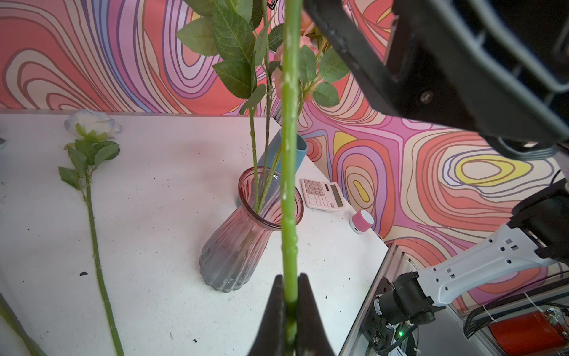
* **the lone flower @ (x=92, y=123) depth estimate:** 398 mm
* **the point at (x=197, y=231) distance from viewpoint:** 408 mm
* **distance from camera to the point at (x=193, y=325):** 308 mm
* **distance between the lone flower @ (x=92, y=123) and the point at (x=177, y=107):** 270 mm
* **range to the point at (x=105, y=172):** 396 mm
